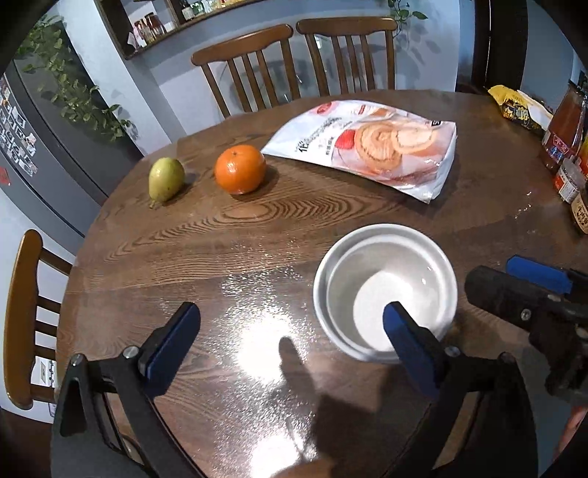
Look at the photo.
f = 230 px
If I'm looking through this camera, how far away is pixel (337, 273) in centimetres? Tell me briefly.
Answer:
13.7 cm.
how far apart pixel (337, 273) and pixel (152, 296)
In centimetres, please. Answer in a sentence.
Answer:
My estimate is 21.5 cm.
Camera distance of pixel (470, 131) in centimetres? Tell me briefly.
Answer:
Depth: 25.2 cm.
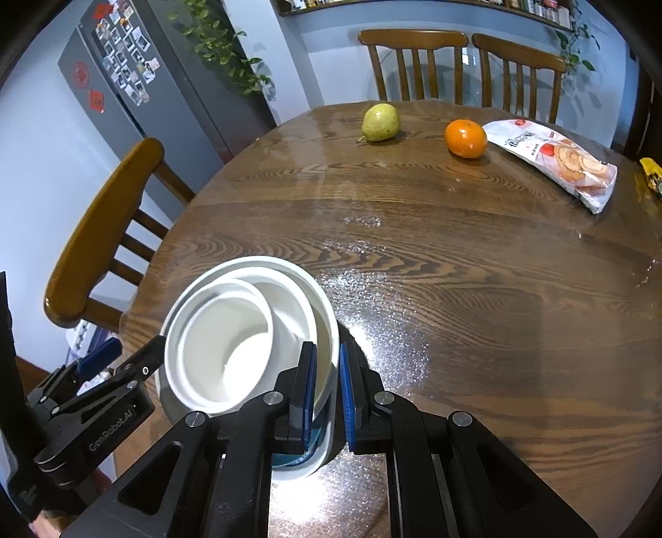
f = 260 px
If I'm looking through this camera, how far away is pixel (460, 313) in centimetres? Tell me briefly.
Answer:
19.4 cm.
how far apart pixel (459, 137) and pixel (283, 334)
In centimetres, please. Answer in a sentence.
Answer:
My estimate is 31.7 cm.
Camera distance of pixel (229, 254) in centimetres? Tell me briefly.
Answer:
Depth: 29.7 cm.
